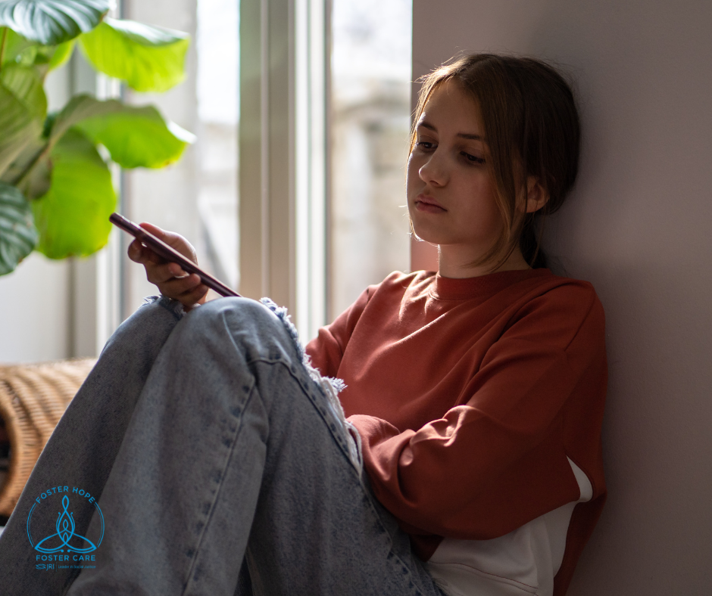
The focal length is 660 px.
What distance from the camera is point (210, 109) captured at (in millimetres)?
2025

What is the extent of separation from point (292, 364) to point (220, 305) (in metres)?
0.11

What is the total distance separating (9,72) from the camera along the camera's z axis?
164 cm

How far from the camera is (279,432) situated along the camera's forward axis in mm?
755

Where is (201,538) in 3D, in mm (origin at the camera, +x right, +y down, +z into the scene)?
(-160, 250, 689)

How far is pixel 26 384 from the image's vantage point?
4.88 feet

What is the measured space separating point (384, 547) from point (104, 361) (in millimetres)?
419

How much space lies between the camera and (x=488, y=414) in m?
0.77

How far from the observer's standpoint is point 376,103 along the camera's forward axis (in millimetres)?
1599

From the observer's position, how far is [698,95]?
81cm

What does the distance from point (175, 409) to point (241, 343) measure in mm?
102

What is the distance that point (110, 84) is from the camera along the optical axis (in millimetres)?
2377

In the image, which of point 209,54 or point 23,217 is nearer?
point 23,217

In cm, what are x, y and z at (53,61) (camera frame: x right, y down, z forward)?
(-83, -65, 182)

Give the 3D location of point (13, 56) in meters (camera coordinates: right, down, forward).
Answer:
(-0.87, -0.62, 1.69)

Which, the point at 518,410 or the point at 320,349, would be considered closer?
the point at 518,410

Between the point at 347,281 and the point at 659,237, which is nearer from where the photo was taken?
the point at 659,237

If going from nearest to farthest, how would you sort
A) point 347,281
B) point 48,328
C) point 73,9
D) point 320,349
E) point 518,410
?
1. point 518,410
2. point 320,349
3. point 73,9
4. point 347,281
5. point 48,328

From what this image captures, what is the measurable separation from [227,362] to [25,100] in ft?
4.26

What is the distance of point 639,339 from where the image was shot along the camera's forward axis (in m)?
0.88

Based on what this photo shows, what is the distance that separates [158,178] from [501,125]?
1586 millimetres

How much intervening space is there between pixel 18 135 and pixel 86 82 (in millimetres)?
847

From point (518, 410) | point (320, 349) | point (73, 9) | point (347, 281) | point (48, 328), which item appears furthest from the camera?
point (48, 328)
